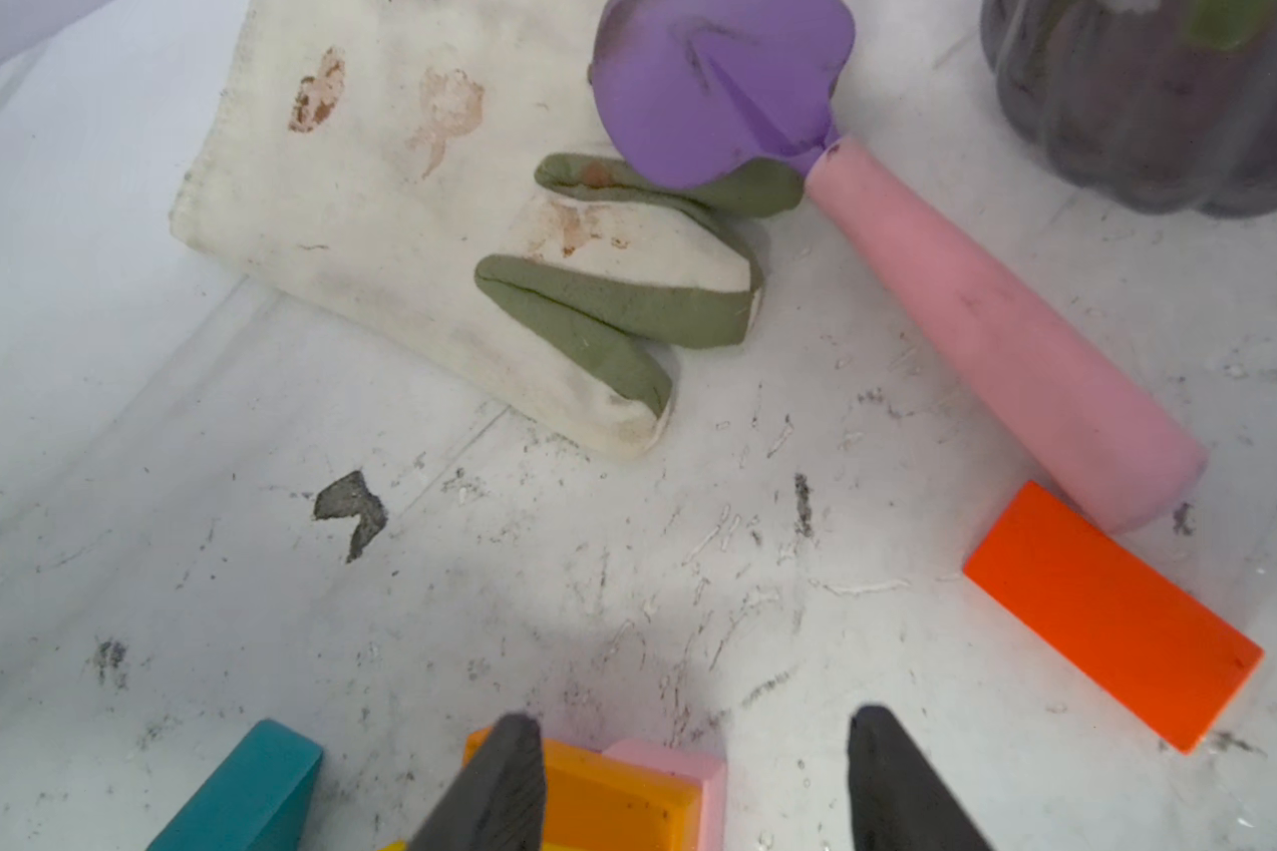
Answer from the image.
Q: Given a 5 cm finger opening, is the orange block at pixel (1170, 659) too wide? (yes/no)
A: no
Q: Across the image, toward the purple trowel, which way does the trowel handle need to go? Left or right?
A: left
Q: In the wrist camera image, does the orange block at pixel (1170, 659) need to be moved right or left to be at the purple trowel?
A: left
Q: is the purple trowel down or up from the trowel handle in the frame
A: up
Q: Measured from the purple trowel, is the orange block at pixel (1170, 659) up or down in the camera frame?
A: down
